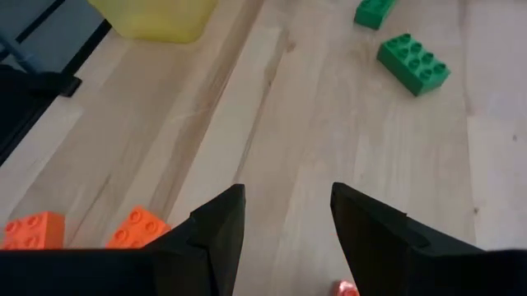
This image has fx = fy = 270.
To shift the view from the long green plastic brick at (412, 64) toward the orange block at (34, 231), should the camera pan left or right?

left

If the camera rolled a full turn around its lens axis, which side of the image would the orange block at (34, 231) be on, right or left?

left

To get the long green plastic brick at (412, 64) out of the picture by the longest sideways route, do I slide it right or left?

left

